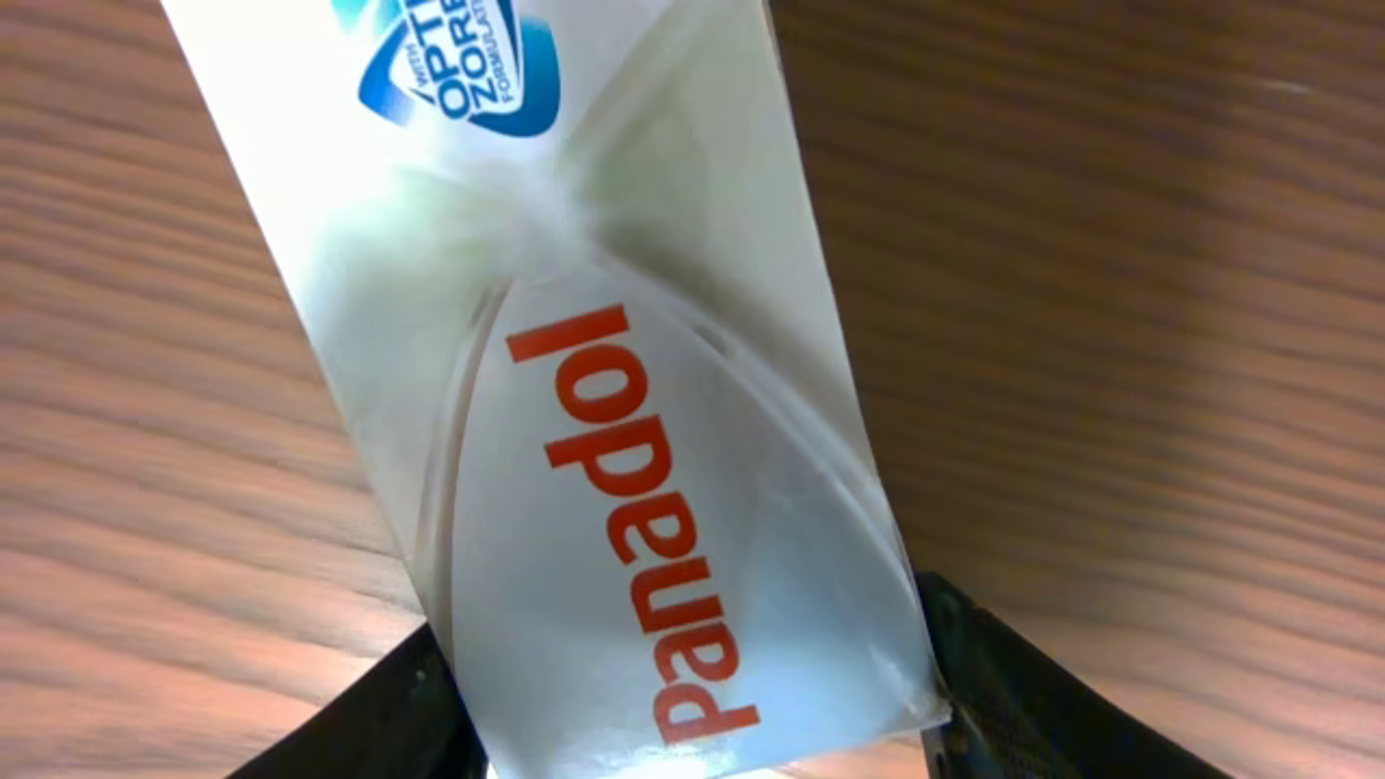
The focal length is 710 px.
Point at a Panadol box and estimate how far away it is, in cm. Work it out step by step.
Location: (607, 433)
Edges: (342, 416), (830, 291)
Size in the image = √((830 − 342)² + (416 − 291)²) = 504 px
Actual size ≈ 4.9 cm
Depth = focal length × actual size ÷ size in the image = 710 × 4.9 ÷ 504 = 6.9 cm
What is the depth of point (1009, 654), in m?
0.07
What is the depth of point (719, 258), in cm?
6.6
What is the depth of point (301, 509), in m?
0.09
